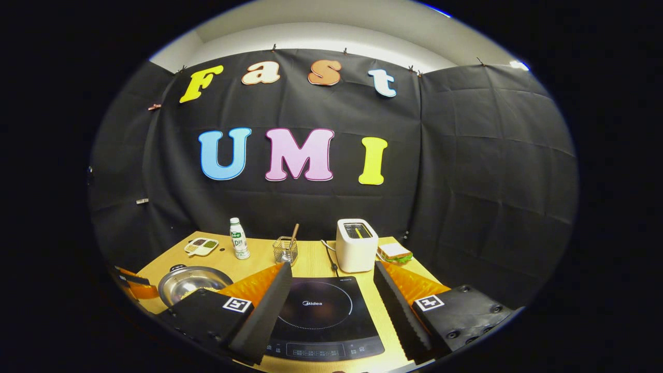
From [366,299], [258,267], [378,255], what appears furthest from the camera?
[378,255]

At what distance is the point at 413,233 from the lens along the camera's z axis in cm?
106.8

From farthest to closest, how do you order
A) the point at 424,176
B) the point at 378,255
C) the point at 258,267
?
the point at 424,176 → the point at 378,255 → the point at 258,267

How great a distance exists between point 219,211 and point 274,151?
53.2 cm

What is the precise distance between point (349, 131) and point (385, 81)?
0.601 meters

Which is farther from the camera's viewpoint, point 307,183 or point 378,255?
point 307,183

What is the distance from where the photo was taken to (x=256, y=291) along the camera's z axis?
8.2cm

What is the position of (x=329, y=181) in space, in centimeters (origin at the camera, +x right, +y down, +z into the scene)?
(-1.4, -6.4, 94.7)

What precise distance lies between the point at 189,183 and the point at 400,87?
1.640 meters

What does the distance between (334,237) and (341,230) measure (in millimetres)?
426

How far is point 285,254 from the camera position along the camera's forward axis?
59.2 centimetres

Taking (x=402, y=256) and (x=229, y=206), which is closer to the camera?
(x=402, y=256)

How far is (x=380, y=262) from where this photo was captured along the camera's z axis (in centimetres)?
13.1

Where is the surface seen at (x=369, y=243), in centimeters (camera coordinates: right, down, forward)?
(12.5, 20.3, 52.9)

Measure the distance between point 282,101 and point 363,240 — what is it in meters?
0.909

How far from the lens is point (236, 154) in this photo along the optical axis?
2.592ft

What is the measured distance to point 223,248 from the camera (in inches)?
25.86

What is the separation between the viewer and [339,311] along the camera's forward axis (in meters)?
0.312

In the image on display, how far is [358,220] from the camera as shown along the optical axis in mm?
721

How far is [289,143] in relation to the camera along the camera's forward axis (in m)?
0.861

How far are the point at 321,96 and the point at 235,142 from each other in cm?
58.8

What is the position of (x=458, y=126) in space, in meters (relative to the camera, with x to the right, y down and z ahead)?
(0.831, -0.485, 0.778)

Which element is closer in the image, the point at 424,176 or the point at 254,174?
the point at 254,174
